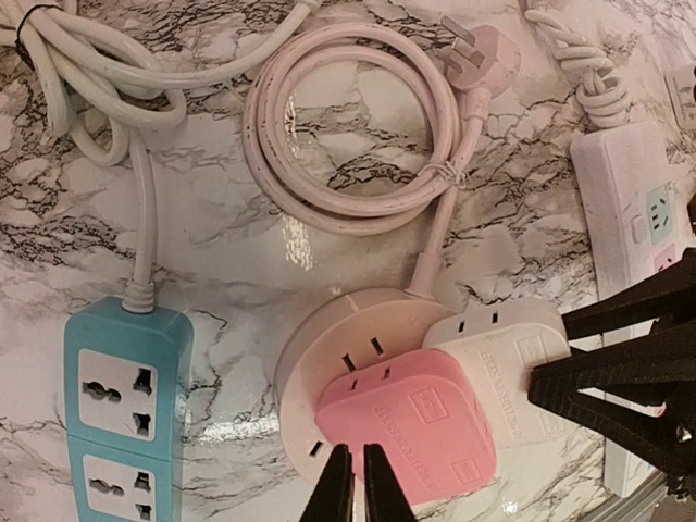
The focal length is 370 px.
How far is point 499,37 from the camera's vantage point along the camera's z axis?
13.3cm

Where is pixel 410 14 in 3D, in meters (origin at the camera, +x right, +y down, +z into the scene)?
(0.029, -0.132, 0.158)

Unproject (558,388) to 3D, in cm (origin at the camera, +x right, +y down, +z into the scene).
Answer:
(6.9, 4.0, 10.6)

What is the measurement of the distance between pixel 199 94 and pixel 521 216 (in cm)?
17.3

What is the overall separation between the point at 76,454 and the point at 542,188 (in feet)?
0.880

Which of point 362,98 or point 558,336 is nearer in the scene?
point 558,336

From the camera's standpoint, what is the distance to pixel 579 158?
0.598 ft

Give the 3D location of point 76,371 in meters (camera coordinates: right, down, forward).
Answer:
(-0.107, 0.040, 0.110)

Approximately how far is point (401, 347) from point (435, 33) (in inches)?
6.21

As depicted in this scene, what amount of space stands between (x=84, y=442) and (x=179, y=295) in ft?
0.258

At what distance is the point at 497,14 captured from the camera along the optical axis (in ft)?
0.559

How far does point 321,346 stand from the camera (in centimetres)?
13.3

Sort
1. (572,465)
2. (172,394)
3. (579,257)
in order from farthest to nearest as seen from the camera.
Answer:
(572,465) > (579,257) > (172,394)

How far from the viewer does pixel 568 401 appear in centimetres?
10.7

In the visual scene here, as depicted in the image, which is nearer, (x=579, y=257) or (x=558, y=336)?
(x=558, y=336)

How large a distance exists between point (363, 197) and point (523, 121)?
0.347ft

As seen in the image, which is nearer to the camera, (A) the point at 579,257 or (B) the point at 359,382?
(B) the point at 359,382

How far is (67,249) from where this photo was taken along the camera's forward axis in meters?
0.131

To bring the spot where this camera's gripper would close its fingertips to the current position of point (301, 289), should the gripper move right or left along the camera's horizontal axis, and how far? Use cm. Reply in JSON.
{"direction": "left", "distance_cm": 2.4}

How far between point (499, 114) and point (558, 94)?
0.179ft

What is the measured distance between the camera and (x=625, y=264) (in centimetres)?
17.6

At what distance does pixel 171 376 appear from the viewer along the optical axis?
0.394 ft

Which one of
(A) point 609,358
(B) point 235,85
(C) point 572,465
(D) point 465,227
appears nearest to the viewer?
(A) point 609,358

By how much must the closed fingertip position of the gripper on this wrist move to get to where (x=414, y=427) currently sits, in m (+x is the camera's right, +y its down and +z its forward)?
(0.019, 0.000, 0.020)

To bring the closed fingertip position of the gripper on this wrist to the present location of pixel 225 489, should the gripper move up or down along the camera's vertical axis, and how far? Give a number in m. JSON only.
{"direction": "down", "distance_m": 0.063}

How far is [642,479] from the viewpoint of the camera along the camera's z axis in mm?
219

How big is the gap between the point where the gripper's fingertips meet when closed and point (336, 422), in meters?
0.027
